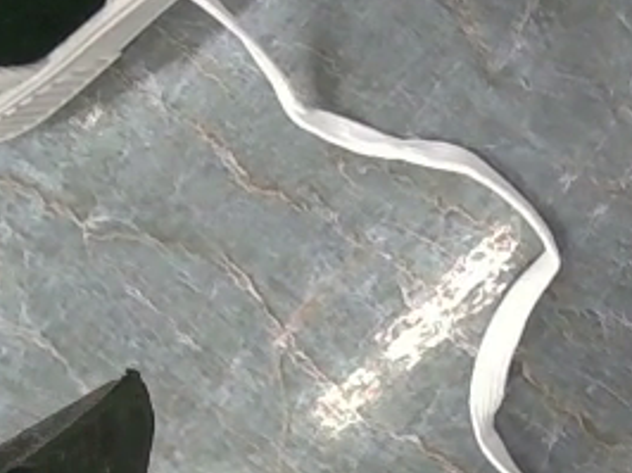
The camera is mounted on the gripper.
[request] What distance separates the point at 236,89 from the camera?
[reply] About 268 millimeters
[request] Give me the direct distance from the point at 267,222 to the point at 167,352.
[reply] About 57 millimeters
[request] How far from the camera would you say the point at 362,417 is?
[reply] About 284 millimeters
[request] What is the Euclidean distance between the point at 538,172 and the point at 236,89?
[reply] About 88 millimeters
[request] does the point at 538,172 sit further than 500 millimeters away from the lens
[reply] No
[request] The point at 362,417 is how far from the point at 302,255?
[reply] About 54 millimeters
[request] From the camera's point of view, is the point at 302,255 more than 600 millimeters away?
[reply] No
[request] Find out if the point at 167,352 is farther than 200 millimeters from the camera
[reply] Yes
